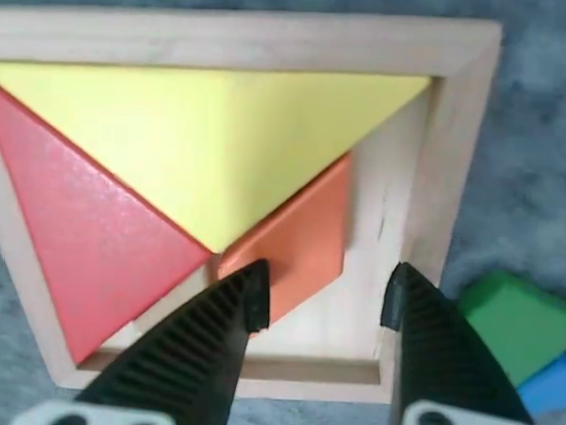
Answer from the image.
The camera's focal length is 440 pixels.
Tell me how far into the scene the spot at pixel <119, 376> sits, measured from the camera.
8.3 cm
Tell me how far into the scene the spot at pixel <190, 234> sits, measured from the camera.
12.4 cm
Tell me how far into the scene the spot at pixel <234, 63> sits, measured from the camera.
9.6 cm
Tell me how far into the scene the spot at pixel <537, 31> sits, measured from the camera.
9.5 cm
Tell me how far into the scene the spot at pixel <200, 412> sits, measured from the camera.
7.9 cm
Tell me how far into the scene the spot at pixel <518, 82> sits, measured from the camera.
10.2 cm
